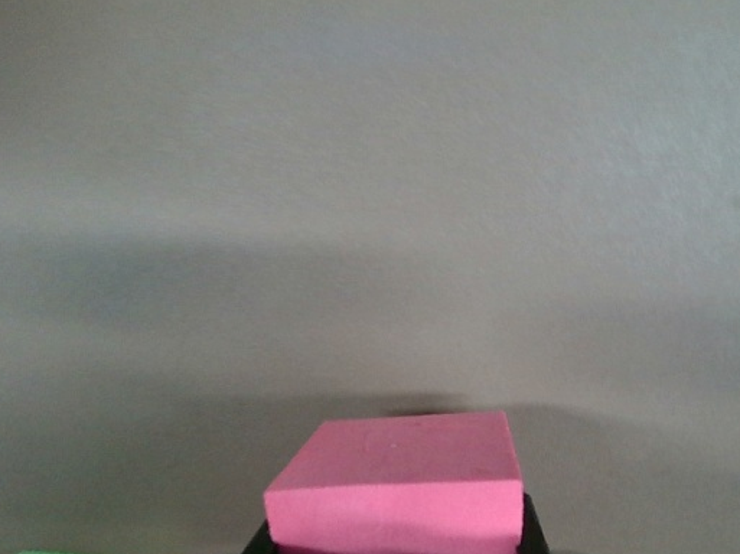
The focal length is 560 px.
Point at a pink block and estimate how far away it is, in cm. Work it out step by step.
Pixel: (395, 512)
Endpoints: (271, 534), (520, 534)
Size in the image = 520 - 271 = 249 px
Real size ~ 5.8 cm
Distance from the camera = focal length * real size / size in the image = 560 * 5.8 / 249 = 13.0 cm
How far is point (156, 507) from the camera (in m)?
0.231
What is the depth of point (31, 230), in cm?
21.4
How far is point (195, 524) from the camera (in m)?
0.231
